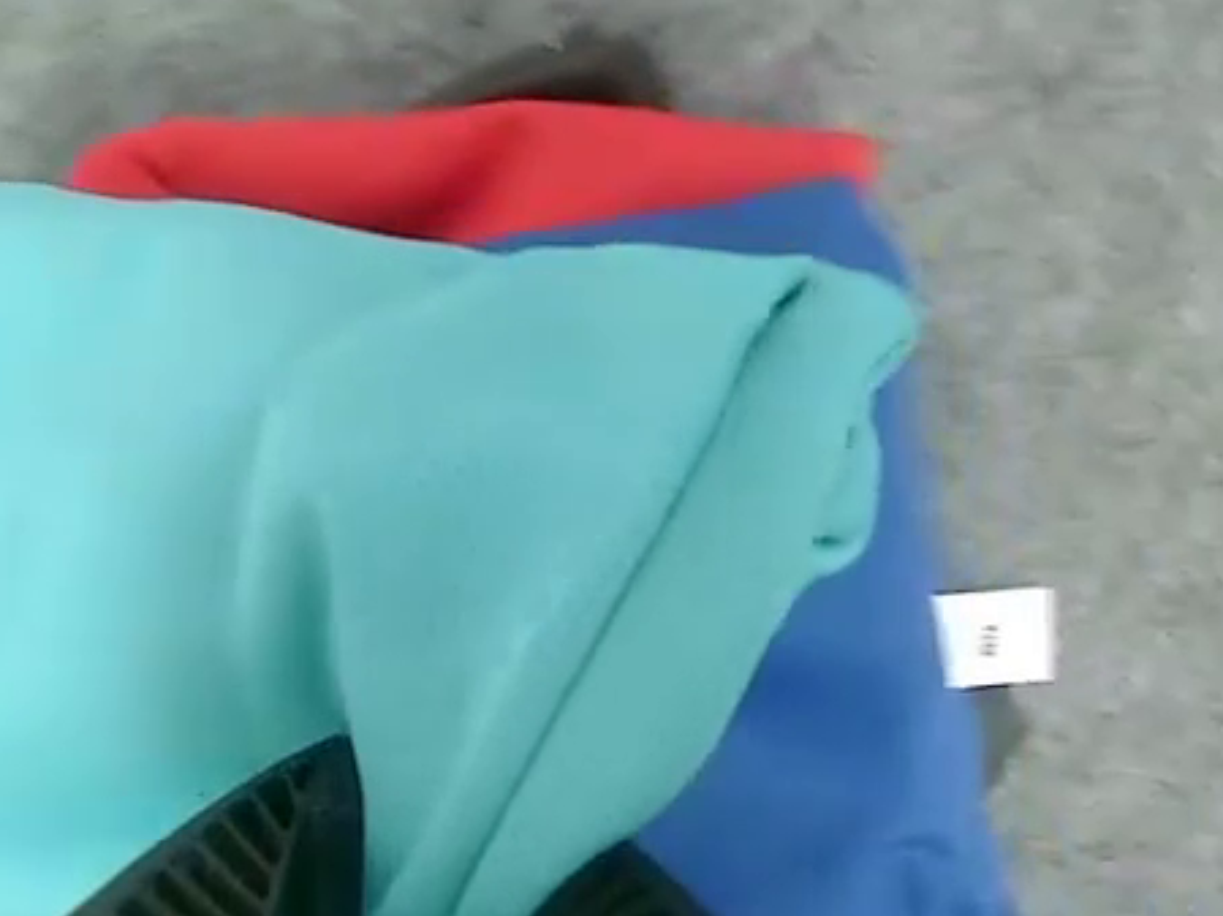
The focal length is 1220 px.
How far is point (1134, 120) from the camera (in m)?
0.24
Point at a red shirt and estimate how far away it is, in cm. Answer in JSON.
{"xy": [493, 156], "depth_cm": 21.1}
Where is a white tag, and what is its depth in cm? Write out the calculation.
Pixel: (996, 634)
Endpoints: (994, 591), (999, 686)
Apparent size = sqrt((999 - 994)**2 + (686 - 591)**2) = 95 px
Actual size ~ 1.8 cm
Depth = focal length * actual size / apparent size = 1220 * 1.8 / 95 = 23.1 cm
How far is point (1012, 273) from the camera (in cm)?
24.2
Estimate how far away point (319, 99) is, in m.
0.25
